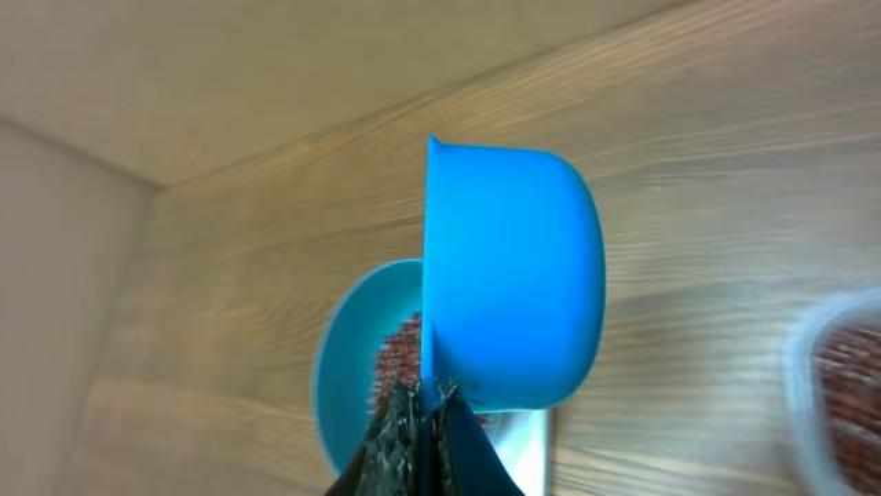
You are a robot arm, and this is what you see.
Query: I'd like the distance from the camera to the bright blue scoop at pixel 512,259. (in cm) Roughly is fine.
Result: In camera coordinates, the bright blue scoop at pixel 512,259 has a depth of 11 cm.
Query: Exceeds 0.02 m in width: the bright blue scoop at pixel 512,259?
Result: Yes.
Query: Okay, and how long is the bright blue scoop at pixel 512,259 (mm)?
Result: The length of the bright blue scoop at pixel 512,259 is about 71 mm.
